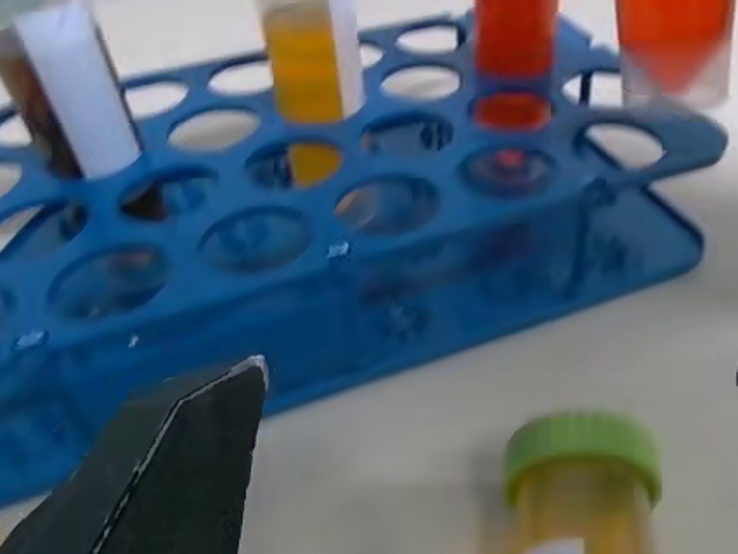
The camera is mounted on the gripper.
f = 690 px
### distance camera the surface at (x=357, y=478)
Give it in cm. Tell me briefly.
The surface at (x=357, y=478) sits 17.6 cm from the camera.

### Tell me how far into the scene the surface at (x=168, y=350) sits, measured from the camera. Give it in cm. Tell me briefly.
In this image, the depth of the surface at (x=168, y=350) is roughly 17.0 cm.

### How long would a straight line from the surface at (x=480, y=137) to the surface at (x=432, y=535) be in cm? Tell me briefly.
Straight-line distance, the surface at (x=480, y=137) to the surface at (x=432, y=535): 11.5 cm.

